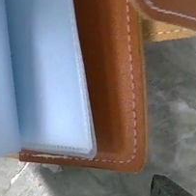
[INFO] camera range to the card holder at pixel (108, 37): 13.3 cm
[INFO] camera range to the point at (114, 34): 13.2 cm
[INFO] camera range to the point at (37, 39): 13.9 cm
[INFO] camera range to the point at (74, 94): 13.2 cm
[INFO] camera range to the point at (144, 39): 13.5 cm
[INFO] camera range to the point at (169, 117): 15.5 cm
